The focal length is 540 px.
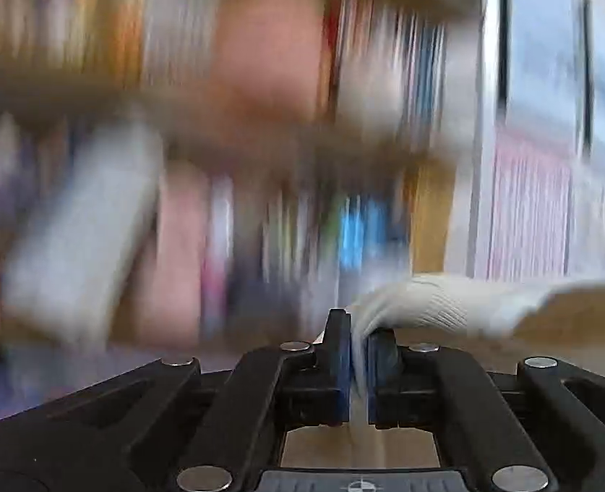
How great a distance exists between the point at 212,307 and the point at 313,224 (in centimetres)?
17.8

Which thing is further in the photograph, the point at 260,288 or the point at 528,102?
the point at 528,102

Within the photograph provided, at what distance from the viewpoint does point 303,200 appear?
72.6 cm

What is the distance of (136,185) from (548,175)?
1331 millimetres

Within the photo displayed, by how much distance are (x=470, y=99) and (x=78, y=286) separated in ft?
2.446

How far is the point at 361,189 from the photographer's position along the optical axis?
30.37 inches

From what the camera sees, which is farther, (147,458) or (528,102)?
(528,102)

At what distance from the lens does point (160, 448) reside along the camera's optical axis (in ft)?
0.253

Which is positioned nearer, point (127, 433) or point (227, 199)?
point (127, 433)

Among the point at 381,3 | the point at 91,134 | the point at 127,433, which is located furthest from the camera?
the point at 381,3

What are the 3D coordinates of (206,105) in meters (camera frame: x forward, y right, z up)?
(0.623, -0.117, 0.164)

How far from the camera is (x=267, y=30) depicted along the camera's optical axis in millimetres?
658

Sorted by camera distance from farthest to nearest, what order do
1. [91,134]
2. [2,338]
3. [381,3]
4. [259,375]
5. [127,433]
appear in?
[381,3], [91,134], [2,338], [259,375], [127,433]

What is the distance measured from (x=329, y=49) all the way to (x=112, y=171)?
14.32 inches

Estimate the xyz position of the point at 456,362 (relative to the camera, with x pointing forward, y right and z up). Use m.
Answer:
(0.097, 0.028, -0.022)

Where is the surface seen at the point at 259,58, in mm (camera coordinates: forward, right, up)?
(654, -58, 234)

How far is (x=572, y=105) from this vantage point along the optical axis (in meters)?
1.615

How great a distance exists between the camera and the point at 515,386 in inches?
3.54

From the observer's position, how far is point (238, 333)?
66.7cm

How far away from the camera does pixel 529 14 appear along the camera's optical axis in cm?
146.4

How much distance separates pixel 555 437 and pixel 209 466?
5.1 cm

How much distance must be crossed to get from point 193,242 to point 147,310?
0.317ft

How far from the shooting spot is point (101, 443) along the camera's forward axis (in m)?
0.070
